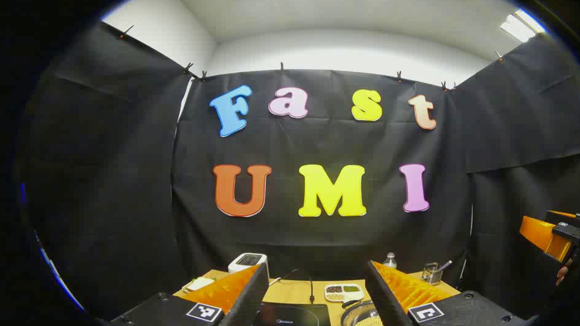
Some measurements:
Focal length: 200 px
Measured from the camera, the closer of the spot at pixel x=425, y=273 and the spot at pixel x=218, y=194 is the spot at pixel x=425, y=273.
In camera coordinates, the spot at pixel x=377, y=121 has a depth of 1032 mm.
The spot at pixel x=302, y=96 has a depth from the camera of 1102 mm.
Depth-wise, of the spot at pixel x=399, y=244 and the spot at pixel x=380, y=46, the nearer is the spot at pixel x=399, y=244.
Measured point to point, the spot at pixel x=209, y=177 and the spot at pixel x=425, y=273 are 1159 mm apart.
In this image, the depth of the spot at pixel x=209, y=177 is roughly 974 mm.
